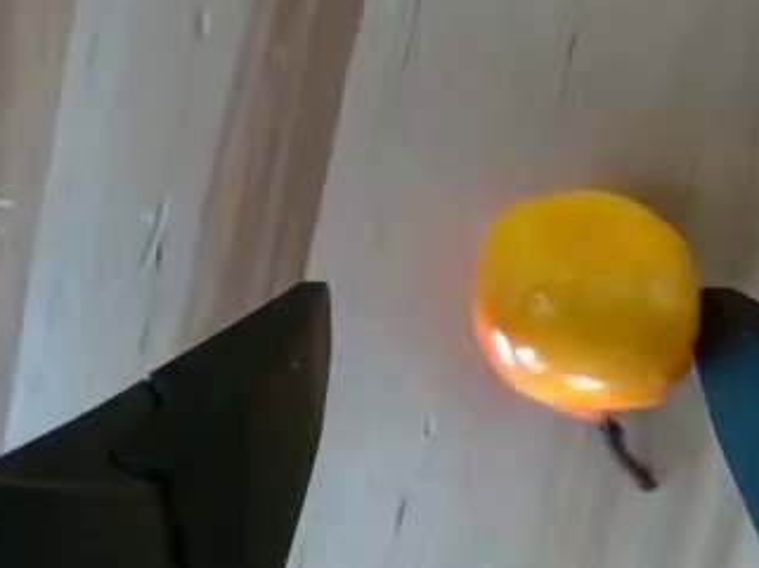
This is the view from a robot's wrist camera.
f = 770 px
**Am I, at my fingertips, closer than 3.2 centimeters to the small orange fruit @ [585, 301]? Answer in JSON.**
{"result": true}

